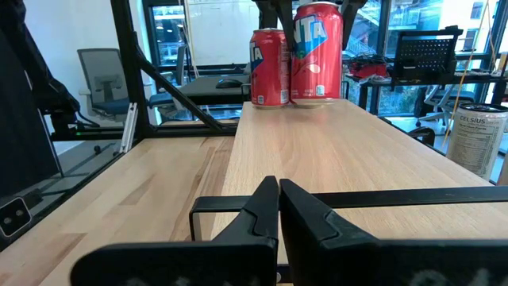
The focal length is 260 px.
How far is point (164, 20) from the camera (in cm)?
350.0
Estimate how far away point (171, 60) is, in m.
3.656
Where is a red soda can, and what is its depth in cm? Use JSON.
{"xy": [316, 68], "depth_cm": 33.1}
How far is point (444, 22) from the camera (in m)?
3.081
